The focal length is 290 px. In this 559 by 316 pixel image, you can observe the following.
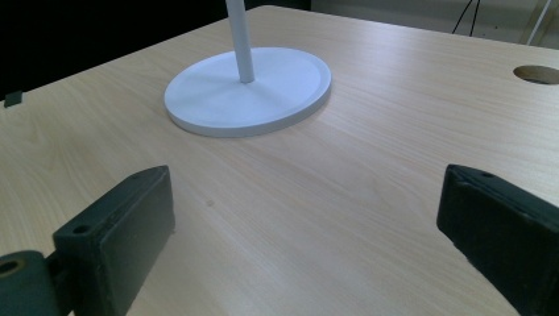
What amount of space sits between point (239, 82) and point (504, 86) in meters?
0.304

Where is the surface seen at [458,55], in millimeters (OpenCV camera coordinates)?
(241, -137, 382)

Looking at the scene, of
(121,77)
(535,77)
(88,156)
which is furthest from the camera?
(121,77)

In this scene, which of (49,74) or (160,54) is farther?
(49,74)

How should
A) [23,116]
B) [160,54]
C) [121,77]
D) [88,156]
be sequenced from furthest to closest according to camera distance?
[160,54]
[121,77]
[23,116]
[88,156]

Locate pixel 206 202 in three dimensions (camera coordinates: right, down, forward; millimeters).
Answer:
(-58, 36, 230)

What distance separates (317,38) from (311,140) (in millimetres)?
270

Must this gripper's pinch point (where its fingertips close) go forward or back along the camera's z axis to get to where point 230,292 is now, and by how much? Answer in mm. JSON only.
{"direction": "forward", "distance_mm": 61}

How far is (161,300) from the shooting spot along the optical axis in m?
0.173

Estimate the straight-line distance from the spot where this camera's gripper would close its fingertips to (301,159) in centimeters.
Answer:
14.5

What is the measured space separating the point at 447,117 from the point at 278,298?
0.237 meters

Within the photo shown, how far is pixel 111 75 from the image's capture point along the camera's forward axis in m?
0.444

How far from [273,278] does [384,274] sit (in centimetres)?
6.8

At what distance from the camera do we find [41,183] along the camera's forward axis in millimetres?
266

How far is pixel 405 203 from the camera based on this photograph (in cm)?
21.1

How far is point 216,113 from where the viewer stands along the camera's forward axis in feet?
1.011

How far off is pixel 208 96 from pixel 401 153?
22.1 centimetres

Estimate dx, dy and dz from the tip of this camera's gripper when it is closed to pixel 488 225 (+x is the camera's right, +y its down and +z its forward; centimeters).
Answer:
(4.5, 1.1, -3.9)

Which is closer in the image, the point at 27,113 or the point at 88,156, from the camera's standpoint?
the point at 88,156

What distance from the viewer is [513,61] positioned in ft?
1.173

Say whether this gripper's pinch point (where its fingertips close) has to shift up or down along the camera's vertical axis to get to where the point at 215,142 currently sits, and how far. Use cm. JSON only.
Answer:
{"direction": "up", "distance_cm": 2.1}

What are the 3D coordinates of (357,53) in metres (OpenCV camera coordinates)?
(0.115, -0.153, 0.418)

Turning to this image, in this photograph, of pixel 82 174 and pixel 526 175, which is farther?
pixel 82 174

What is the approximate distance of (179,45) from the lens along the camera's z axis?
51.9 centimetres

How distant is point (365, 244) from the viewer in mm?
189

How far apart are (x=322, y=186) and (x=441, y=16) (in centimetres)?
139.1

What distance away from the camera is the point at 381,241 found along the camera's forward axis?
18.9 cm
